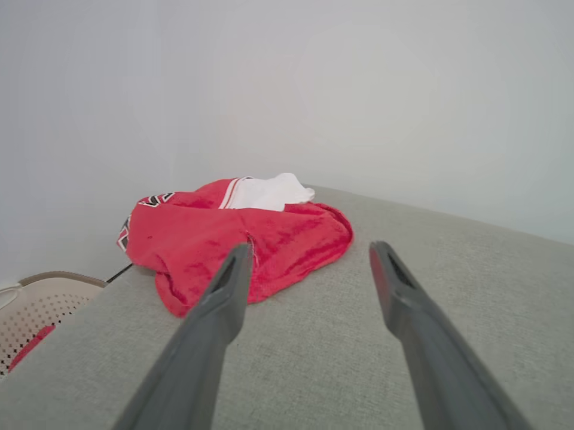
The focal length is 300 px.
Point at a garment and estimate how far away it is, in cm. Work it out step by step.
Pixel: (182, 233)
Edge pixels: (137, 264), (344, 216)
Span in the image = sqrt((344 - 137)^2 + (264 - 216)^2) = 212 px
Actual span: about 24.2 cm
Distance = focal length * actual span / span in the image = 300 * 24.2 / 212 = 34.2 cm
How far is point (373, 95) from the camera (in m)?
0.583
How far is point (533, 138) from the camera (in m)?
0.538
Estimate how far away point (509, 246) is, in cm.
38.8
